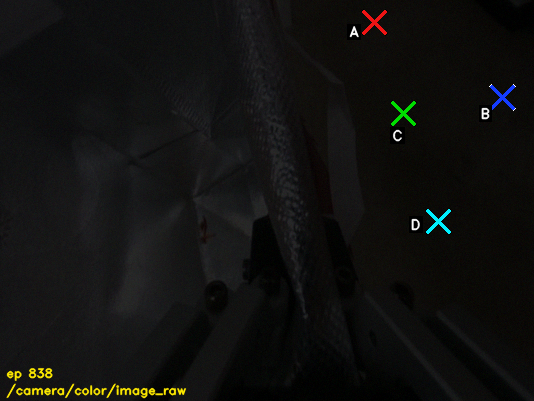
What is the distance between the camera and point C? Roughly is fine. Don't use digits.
Seventy-eight centimetres.

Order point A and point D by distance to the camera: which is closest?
Point D.

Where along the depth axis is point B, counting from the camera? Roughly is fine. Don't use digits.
Seventy-three centimetres.

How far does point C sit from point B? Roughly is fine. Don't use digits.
Twenty-six centimetres.

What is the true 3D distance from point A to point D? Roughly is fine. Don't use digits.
Sixty-two centimetres.

